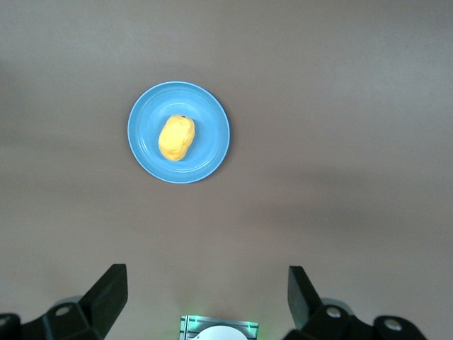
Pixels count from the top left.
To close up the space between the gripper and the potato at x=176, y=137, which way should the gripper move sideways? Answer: left
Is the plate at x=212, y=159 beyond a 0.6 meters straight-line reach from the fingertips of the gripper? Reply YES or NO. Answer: NO
